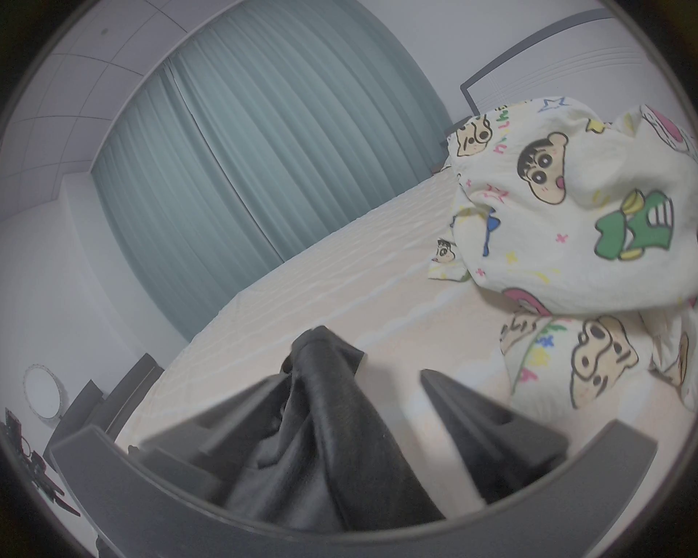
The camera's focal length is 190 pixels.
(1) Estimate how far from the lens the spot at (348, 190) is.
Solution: Roughly 126.3cm.
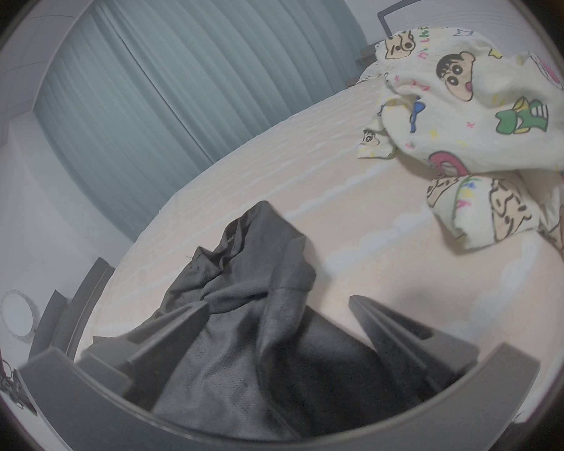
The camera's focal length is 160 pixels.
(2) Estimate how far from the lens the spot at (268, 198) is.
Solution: Roughly 22.8cm.
